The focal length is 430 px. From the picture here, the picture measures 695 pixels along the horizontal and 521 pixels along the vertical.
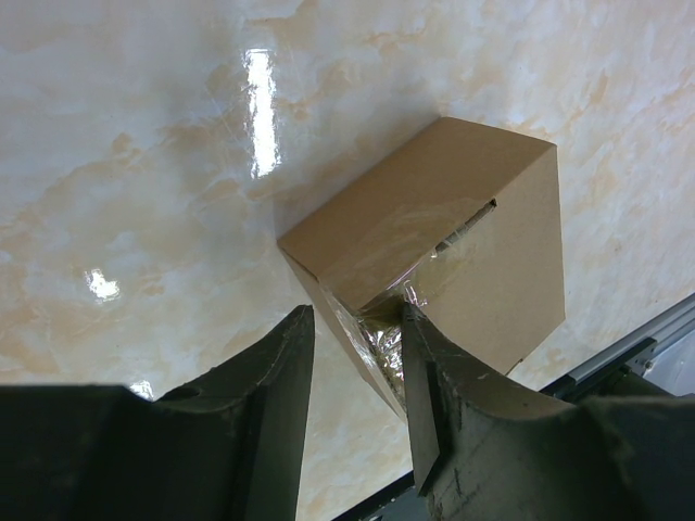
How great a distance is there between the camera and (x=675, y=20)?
11.10 inches

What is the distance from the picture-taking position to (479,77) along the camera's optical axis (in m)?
0.205

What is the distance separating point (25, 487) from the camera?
0.030 meters

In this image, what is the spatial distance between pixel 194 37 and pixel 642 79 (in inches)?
11.76

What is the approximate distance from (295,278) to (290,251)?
2.6 cm

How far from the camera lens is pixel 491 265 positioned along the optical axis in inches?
6.50

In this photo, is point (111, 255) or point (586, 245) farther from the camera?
point (586, 245)

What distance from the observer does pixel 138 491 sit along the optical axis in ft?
0.126

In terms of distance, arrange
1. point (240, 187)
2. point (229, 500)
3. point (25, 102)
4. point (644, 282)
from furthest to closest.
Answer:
point (644, 282)
point (240, 187)
point (25, 102)
point (229, 500)

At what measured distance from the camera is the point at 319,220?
0.177 meters

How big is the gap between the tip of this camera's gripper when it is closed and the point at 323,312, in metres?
0.050

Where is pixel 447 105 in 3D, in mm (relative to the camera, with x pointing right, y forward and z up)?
(45, 201, 74)

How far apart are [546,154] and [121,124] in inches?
5.79

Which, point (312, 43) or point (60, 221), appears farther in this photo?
point (312, 43)

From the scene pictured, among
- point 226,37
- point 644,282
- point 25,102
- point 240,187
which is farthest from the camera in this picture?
point 644,282

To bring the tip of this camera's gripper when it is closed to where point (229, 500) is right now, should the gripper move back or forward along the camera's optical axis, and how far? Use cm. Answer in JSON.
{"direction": "back", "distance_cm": 8.7}

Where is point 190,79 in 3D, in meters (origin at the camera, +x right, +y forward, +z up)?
(-0.053, 0.137, 0.059)

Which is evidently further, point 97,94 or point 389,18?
point 389,18

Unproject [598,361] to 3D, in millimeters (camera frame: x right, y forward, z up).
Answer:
(278, 475, -114)

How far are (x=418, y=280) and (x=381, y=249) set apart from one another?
1.7cm

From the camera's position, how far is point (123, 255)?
0.483ft

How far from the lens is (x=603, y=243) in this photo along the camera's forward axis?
1.180 ft

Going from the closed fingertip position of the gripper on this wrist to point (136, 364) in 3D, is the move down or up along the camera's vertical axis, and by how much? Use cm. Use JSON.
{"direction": "down", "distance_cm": 2.2}

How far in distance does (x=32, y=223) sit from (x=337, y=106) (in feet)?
0.369

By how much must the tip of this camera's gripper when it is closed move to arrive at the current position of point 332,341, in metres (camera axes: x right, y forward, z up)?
(-0.012, 0.074, -0.023)

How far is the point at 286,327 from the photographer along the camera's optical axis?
0.119 metres

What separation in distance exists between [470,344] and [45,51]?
0.578ft
